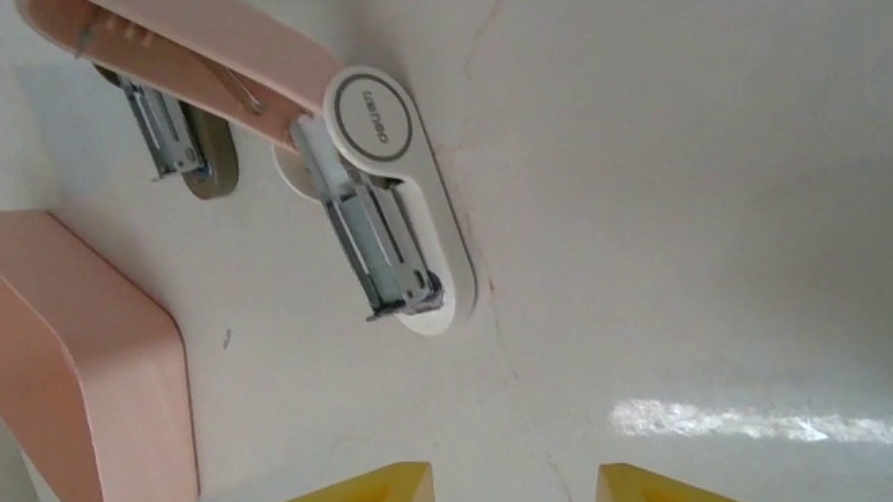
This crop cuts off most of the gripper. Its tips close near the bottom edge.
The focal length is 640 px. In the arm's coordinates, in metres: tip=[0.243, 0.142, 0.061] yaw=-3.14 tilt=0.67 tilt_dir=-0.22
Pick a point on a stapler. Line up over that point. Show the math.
Stapler: at (341, 125)
Going straight down, the gripper lands at: (665, 365)
Error right in the picture: about -0.068 m
Error up in the picture: about 0.046 m
Picture right, in the arm's axes = (cos(yaw), sin(yaw)) = (cos(-3.14), sin(-3.14)) = (-1.000, -0.002)
Picture up, in the arm's axes = (-sin(yaw), cos(yaw)) = (0.002, -1.000)
Move = error right * picture right + error up * picture up = -0.068 * (-1.000, -0.002) + 0.046 * (0.002, -1.000) = (0.068, -0.046) m
New position = tip + move = (0.243, 0.142) + (0.068, -0.046) = (0.311, 0.096) m
Length of the move = sqrt(0.068^2 + (-0.046)^2) = 0.082 m
Lined up before moving (within 0.02 m)? 0.082 >= 0.02, so no
